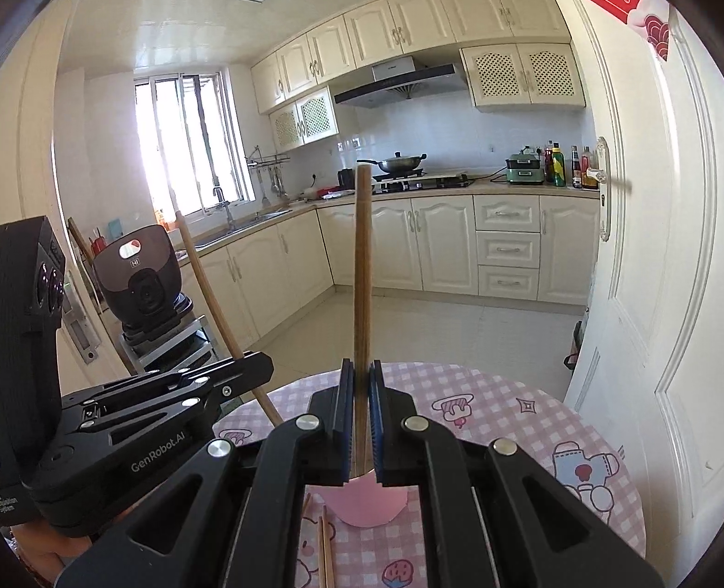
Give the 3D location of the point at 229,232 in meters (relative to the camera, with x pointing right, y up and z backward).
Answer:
(-0.945, 0.446, -1.861)

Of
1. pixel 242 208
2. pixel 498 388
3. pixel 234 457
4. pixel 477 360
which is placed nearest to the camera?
pixel 234 457

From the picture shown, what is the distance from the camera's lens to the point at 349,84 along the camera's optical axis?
71.85 inches

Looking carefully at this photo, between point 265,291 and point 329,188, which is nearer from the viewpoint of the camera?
point 265,291

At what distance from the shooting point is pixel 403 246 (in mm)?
1924

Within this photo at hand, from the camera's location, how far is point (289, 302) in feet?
6.613

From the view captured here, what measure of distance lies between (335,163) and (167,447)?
2.727m

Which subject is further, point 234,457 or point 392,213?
point 392,213

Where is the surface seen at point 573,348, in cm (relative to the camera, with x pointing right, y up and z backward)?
(101.0, -25.9, -107.3)

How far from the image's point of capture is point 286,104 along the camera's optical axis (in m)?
2.088

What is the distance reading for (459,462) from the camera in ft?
0.199

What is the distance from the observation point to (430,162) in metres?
2.026

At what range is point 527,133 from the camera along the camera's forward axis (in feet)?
4.986

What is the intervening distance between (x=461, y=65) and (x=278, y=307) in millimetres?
2110

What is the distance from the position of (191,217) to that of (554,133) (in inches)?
107.65

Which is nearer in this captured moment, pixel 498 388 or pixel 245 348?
pixel 498 388

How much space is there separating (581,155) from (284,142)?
2390 mm

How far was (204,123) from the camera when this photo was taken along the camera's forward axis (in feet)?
5.930

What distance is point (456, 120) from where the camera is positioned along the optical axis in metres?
1.757

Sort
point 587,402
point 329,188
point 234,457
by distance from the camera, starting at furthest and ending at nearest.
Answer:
point 329,188 → point 587,402 → point 234,457

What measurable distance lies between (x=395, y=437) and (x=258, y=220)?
2.179 meters

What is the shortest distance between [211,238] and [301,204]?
0.825 meters

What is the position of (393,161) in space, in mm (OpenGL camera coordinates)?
(228, 943, -1873)
